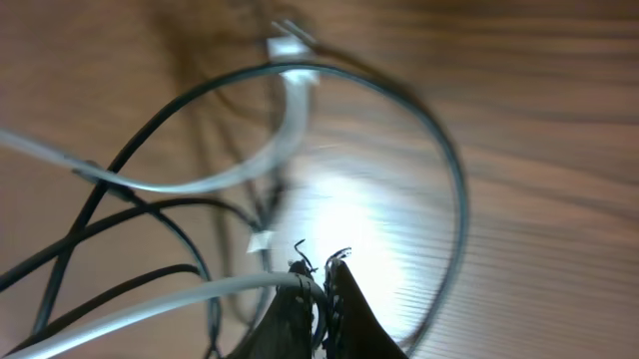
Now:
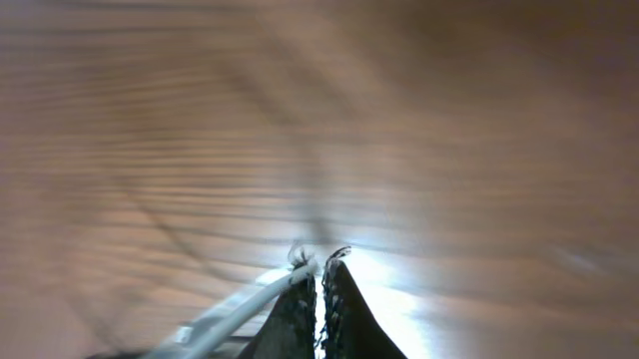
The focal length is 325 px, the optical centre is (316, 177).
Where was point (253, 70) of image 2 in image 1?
out of view
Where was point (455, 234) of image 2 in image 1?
out of view
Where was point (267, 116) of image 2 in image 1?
out of view
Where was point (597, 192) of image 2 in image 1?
out of view
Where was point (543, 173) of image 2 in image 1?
out of view
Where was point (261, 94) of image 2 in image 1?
out of view
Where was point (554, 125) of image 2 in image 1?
out of view
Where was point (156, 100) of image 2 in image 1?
out of view
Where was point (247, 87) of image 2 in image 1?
out of view
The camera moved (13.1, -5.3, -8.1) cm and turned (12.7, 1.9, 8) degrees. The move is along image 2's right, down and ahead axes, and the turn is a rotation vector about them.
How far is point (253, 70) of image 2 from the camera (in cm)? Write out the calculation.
Same point in image 1: out of view, so can't triangulate
Estimated depth ≈ 20.2 cm
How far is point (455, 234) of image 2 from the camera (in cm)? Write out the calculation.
Same point in image 1: out of view, so can't triangulate
Estimated depth ≈ 19.2 cm
